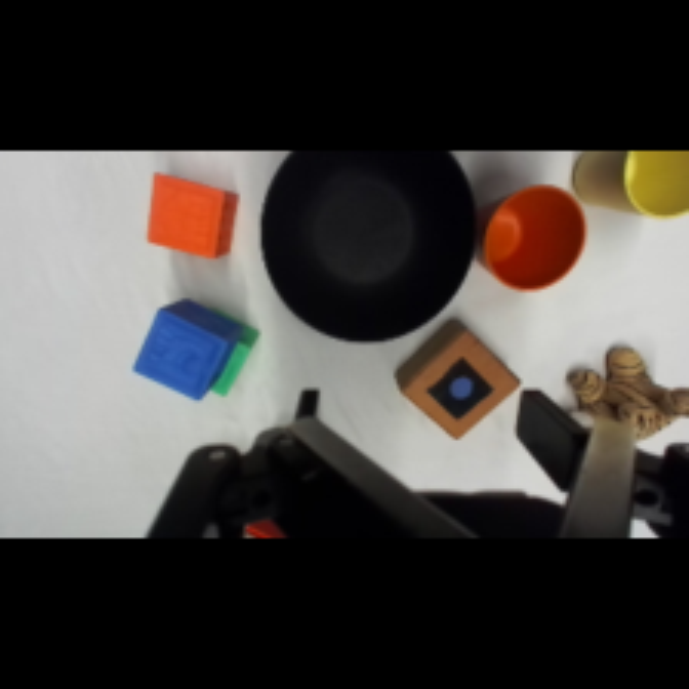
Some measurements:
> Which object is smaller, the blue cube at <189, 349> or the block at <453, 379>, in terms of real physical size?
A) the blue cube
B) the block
A
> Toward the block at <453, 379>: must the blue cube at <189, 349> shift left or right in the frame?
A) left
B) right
B
